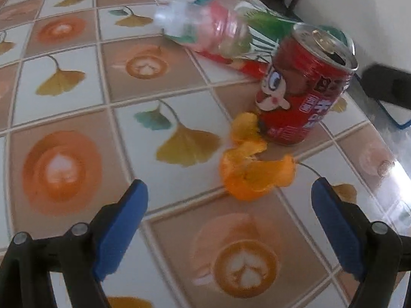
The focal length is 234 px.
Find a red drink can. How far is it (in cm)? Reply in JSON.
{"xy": [305, 92], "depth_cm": 15.7}
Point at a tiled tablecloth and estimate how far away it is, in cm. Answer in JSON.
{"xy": [59, 92], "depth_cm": 16.6}
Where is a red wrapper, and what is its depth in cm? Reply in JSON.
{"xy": [252, 67], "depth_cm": 26.0}
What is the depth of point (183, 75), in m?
0.223
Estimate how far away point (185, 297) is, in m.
0.105
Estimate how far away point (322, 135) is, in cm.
22.7
